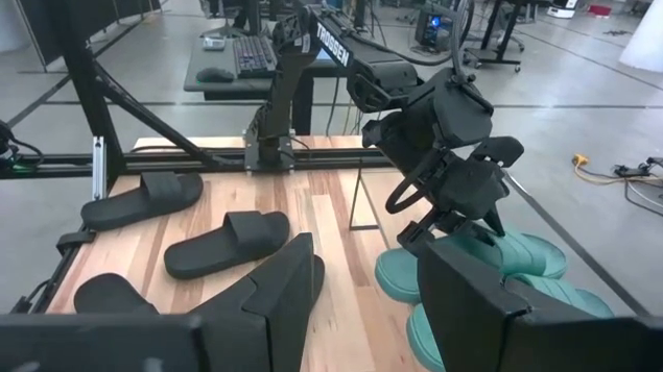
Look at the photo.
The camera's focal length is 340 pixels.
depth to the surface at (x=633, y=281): 180.4 cm
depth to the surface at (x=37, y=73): 346.5 cm
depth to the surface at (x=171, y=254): 60.0 cm
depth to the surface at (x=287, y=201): 79.4 cm
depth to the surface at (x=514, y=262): 41.4 cm
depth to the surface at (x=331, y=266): 65.0 cm
